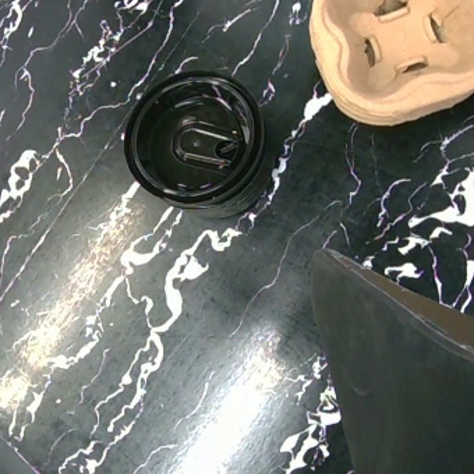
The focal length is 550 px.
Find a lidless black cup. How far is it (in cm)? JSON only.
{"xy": [197, 151], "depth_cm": 35.7}
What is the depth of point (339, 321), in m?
0.127
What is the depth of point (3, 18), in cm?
51.6
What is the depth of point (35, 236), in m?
0.462
